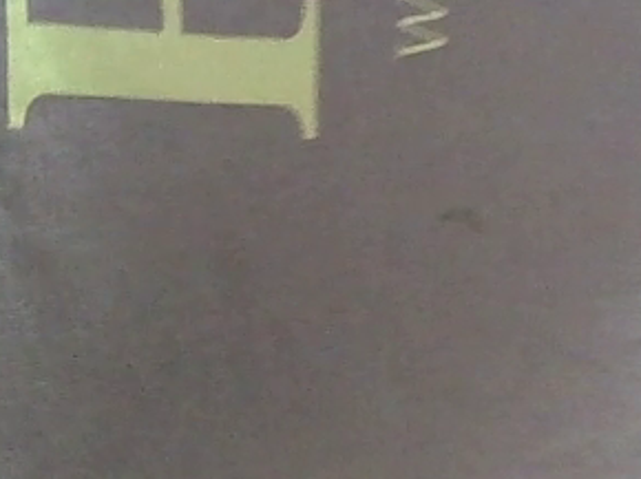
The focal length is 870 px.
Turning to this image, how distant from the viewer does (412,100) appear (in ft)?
0.461

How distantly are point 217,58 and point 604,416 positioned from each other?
0.092m

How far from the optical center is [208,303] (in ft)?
0.439

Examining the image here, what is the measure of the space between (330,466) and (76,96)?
0.070 meters

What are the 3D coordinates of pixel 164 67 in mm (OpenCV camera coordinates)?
(-23, -25, 130)

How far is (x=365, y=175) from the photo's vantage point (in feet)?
0.455

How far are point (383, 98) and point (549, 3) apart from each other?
0.111ft

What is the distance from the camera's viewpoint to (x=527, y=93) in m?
0.147

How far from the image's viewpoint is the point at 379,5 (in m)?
0.138

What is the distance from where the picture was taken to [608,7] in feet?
0.492

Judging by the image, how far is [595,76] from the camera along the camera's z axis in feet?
0.493

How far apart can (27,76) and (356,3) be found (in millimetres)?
50

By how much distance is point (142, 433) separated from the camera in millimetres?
132

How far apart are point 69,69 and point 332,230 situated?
0.046 m

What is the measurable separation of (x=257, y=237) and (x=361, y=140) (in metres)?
0.023

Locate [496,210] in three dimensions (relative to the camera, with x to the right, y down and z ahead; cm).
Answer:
(3.0, -0.5, 14.6)

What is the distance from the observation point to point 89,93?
5.02 inches

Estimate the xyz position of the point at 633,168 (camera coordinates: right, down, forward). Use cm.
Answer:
(5.5, -1.2, 15.3)
